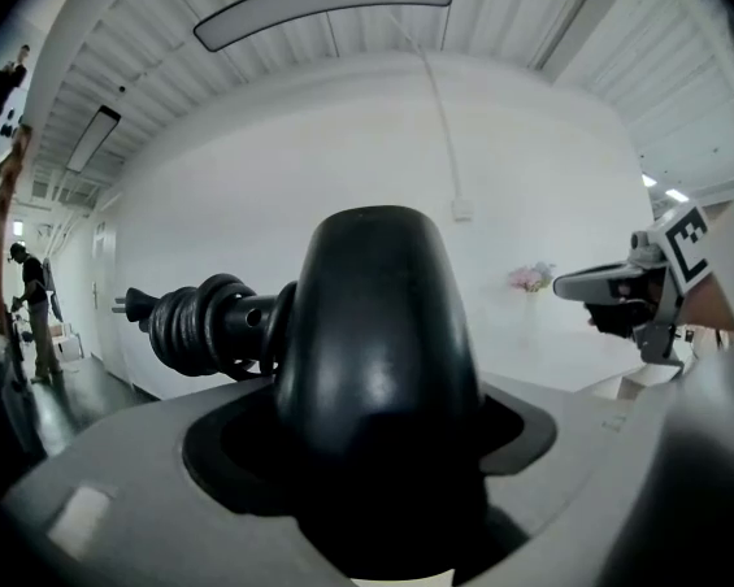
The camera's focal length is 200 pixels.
Find the depth of point (231, 214). Use inches. Just the number. 38.7
How far is point (381, 139) from me, looking through this camera (inches)? Just the number. 32.7
what depth is point (469, 274) at
Use inches. Just the number. 32.3
What is the Euclidean distance between point (539, 131) and point (231, 214) (inches)? Just the number. 75.5
What's the distance from my viewpoint to point (321, 118) (inches)? Just the number. 34.1
What is the depth value of point (308, 201) (inches)? Just the number. 35.8
In this picture, how far from the camera is point (539, 131) (inches)? Just the number. 27.0
